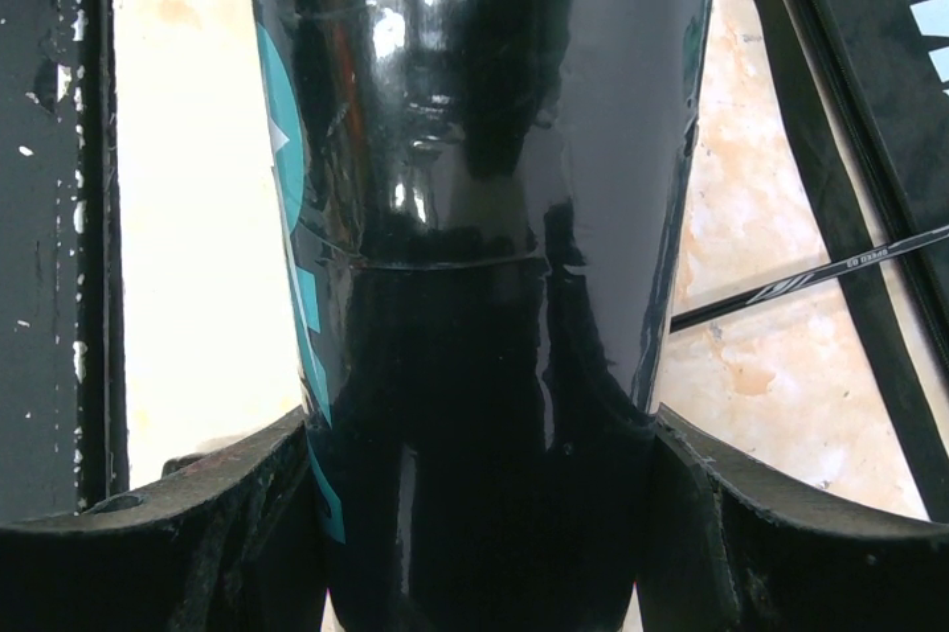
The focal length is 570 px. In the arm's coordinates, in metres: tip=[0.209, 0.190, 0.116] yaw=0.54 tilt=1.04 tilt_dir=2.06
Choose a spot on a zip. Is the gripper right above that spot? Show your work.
Zip: pixel (948, 344)
Spot straight below the gripper: (486, 397)
Error right in the image ≈ 0.227 m
Error up in the image ≈ 0.029 m
Image right, in the arm's axes = (cos(yaw), sin(yaw)) = (cos(0.54), sin(0.54)) = (0.858, 0.514)
Image up, in the arm's axes = (-sin(yaw), cos(yaw)) = (-0.514, 0.858)
Move = error right × image right + error up × image up = 0.227 × (0.858, 0.514) + 0.029 × (-0.514, 0.858) = (0.180, 0.142) m
New position = tip + move = (0.209, 0.190) + (0.180, 0.142) = (0.389, 0.332) m
Length of the move = √(0.180² + 0.142²) = 0.229 m
Lined up (within 0.02 m)? 0.229 ≥ 0.02, so no
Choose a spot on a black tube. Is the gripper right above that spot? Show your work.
Black tube: pixel (483, 119)
Spot straight below the gripper: (486, 397)
Error right in the image ≈ -0.008 m
Error up in the image ≈ 0.026 m
Image right, in the arm's axes = (cos(yaw), sin(yaw)) = (cos(0.54), sin(0.54)) = (0.858, 0.514)
Image up, in the arm's axes = (-sin(yaw), cos(yaw)) = (-0.514, 0.858)
Move = error right × image right + error up × image up = -0.008 × (0.858, 0.514) + 0.026 × (-0.514, 0.858) = (-0.020, 0.018) m
New position = tip + move = (0.209, 0.190) + (-0.020, 0.018) = (0.189, 0.208) m
Length of the move = √((-0.020)² + 0.018²) = 0.027 m
Lined up (within 0.02 m)? 0.027 ≥ 0.02, so no
